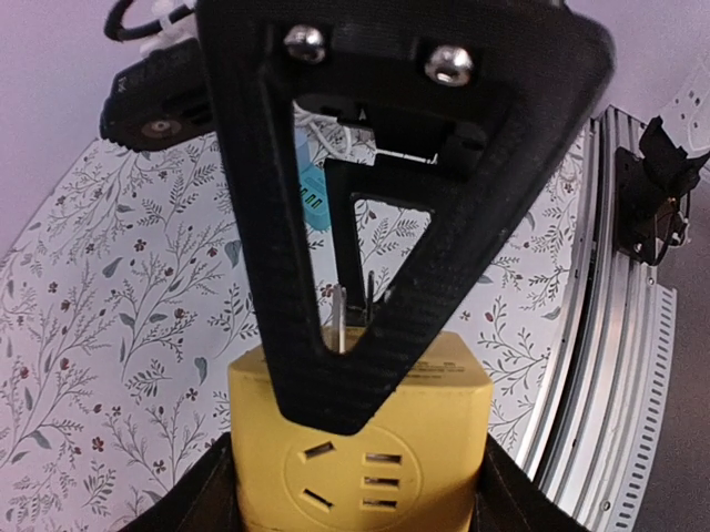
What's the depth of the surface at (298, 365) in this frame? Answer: 6.3 centimeters.
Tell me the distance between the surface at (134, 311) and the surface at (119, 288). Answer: 4.0 centimeters.
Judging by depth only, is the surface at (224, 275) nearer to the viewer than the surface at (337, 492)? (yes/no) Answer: No.
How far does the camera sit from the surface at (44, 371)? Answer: 33.4 centimeters.
